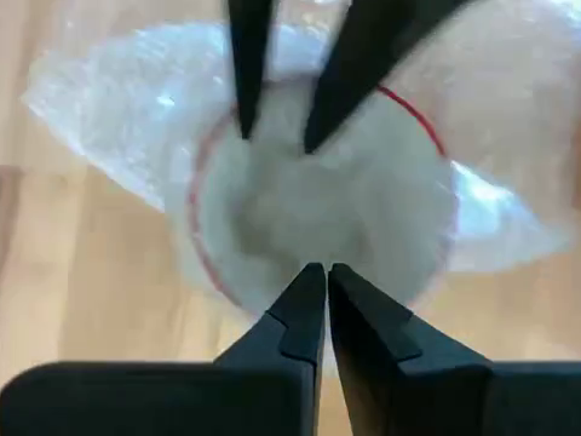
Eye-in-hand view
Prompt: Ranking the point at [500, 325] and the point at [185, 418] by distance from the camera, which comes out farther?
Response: The point at [500, 325].

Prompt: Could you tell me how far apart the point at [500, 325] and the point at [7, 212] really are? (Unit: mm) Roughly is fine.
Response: Around 281 mm.

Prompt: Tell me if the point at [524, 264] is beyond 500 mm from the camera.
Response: No.

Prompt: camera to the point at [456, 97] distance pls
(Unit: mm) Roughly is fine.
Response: Around 218 mm.

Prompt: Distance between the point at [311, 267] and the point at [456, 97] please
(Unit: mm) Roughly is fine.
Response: Around 168 mm.

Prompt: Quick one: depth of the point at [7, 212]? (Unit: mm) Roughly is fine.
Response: Around 204 mm.

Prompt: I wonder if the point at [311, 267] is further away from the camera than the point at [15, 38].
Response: No.

